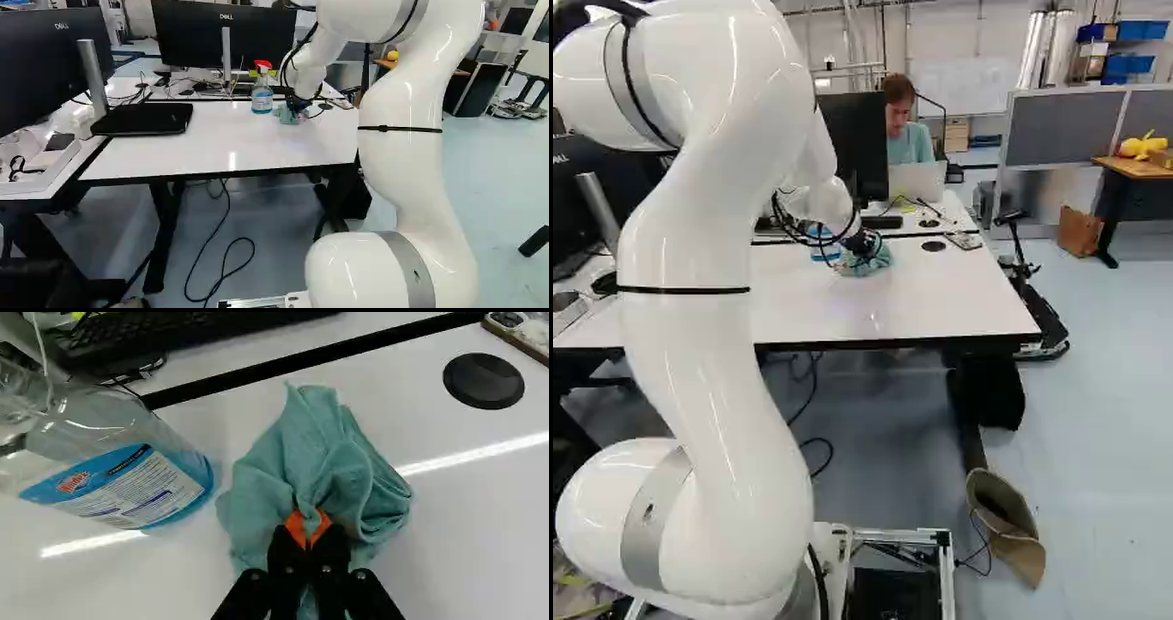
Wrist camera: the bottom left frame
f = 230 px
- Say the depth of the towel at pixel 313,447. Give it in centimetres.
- 15.8 centimetres
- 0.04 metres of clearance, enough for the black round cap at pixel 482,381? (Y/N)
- N
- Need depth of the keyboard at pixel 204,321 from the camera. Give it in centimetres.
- 32.3 centimetres
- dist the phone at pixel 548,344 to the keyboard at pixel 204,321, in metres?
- 0.456 metres
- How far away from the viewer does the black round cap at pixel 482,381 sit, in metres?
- 0.267 metres
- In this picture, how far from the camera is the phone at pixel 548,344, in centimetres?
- 26.9 centimetres
